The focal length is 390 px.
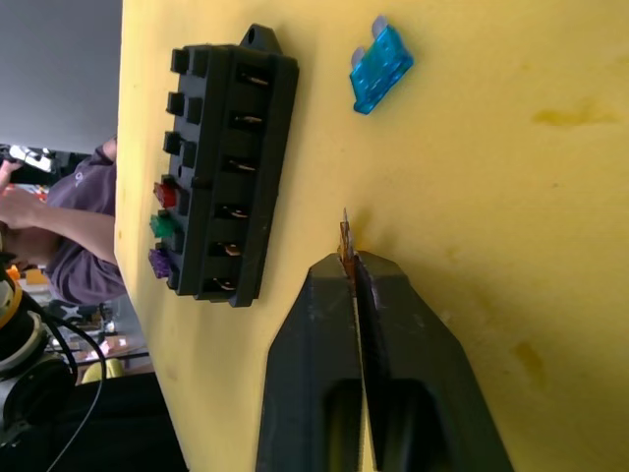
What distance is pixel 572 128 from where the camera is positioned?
0.064 m

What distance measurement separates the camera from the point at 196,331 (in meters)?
0.224

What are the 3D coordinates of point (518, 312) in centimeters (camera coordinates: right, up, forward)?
(3.9, -1.5, 7.2)

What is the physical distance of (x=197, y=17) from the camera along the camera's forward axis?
0.723 feet

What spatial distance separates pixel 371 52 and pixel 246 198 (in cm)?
6.6

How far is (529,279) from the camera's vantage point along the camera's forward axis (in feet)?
0.230

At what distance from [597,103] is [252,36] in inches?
4.66

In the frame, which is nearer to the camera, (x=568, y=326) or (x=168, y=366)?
(x=568, y=326)

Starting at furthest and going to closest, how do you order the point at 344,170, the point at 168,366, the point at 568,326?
the point at 168,366
the point at 344,170
the point at 568,326

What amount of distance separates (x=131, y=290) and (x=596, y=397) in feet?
1.352

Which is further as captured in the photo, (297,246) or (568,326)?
(297,246)

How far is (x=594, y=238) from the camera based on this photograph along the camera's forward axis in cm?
6.2

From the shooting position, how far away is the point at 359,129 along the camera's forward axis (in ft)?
0.344

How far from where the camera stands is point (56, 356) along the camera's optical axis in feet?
1.244

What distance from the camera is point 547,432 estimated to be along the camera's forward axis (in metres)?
0.069

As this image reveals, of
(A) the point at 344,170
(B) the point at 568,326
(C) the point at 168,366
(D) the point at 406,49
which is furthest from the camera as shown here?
(C) the point at 168,366

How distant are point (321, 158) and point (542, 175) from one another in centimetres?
6.7

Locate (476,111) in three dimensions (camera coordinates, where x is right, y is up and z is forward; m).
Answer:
(0.033, 0.024, 0.077)

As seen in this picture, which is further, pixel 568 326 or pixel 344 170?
pixel 344 170

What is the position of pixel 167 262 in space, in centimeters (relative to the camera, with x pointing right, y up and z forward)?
(-5.8, -1.2, 15.2)

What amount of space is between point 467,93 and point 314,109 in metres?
0.057

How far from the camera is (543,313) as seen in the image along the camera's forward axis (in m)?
0.068
